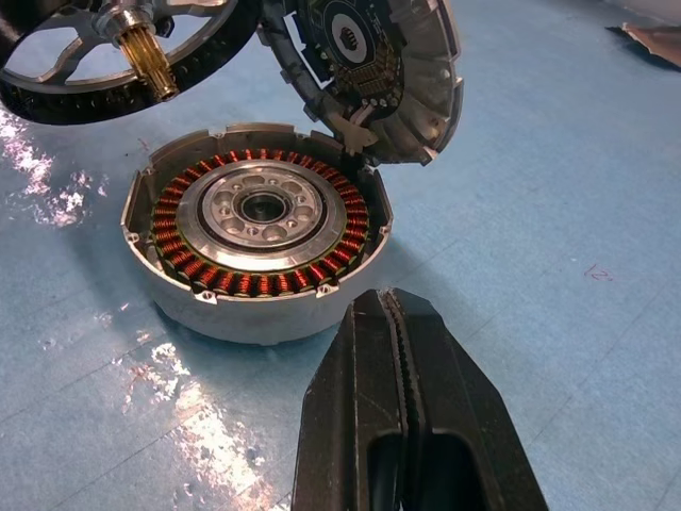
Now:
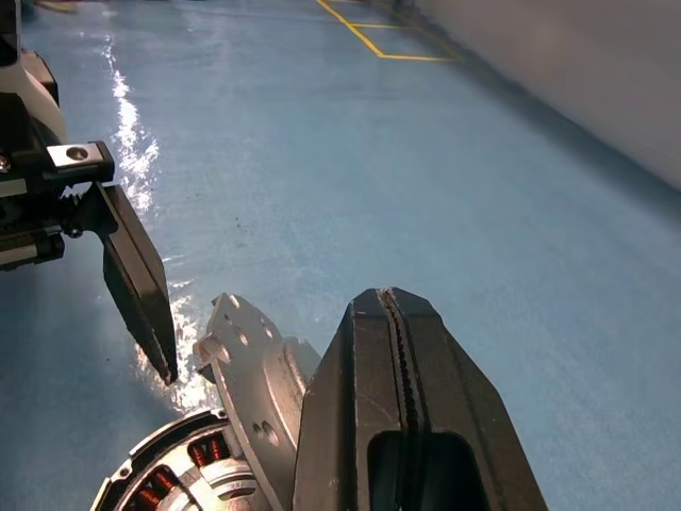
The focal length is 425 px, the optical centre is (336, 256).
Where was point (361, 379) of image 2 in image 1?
on the gripper
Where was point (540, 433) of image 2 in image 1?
[475, 145]
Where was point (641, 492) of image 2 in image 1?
[556, 163]
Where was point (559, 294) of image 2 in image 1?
[471, 59]
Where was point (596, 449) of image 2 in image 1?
[520, 147]
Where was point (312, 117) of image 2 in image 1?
out of view
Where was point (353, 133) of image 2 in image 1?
out of view
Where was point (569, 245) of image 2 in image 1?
[473, 25]
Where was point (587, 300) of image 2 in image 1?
[496, 60]
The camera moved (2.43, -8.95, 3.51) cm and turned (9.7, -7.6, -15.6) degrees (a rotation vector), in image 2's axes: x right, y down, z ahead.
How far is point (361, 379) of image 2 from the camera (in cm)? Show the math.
Match in image 1: it moves with the camera, so can't triangulate
Depth by eye ≈ 6.7 cm
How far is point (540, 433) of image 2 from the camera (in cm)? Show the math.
Match in image 1: (475, 145)
Lens distortion: small
With the camera's turn undone = (475, 145) rotated by (-9.7, 7.6, 15.6) degrees = (553, 265)
Disparity in y = 265 - 433 = -168 px
Pixels from centre = 265 - 256 = 9 px
Depth = (focal length · move down - pixels from centre · move ahead) / disparity = (425 · (-8.95) - 9 · 3.51) / (-168) = (-3803.75 - 31.59) / (-168) = -3835.34 / (-168) = 22.8 cm
